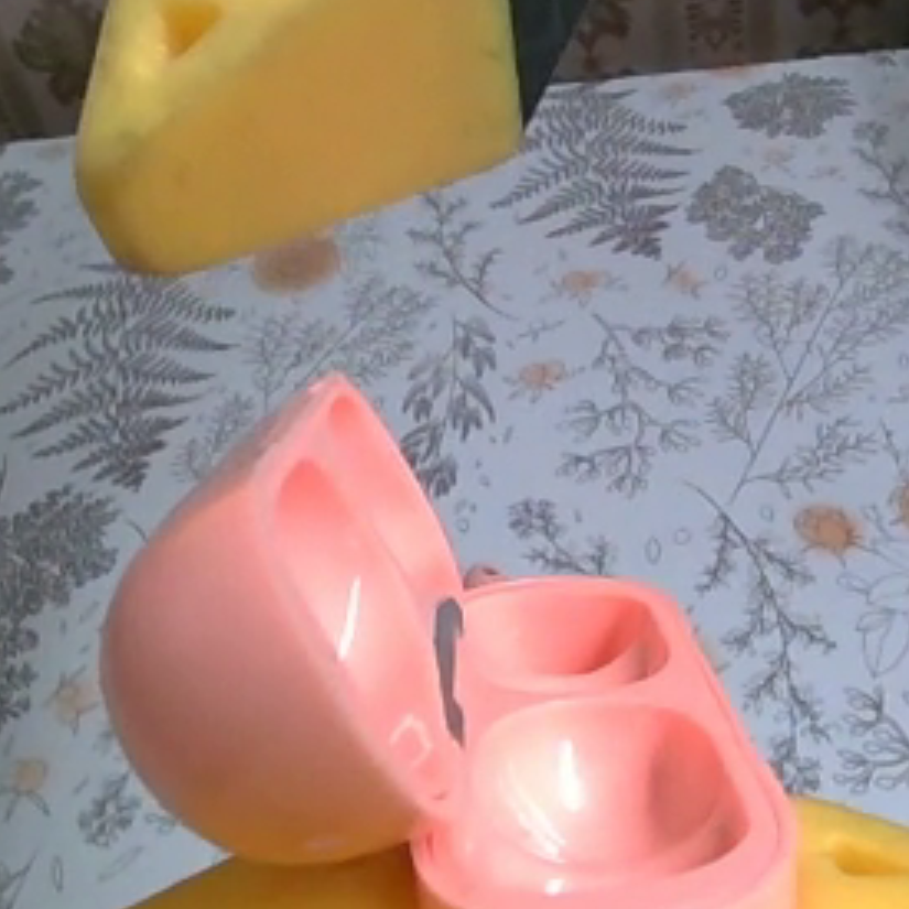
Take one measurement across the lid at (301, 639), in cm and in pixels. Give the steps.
True span ~ 2.0 cm
Edge pixels: (175, 512), (443, 781)
Span in the image = sqrt((443 - 175)**2 + (781 - 512)**2) = 380 px
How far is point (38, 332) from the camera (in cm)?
56.2
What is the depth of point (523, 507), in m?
0.456
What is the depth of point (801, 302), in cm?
52.0
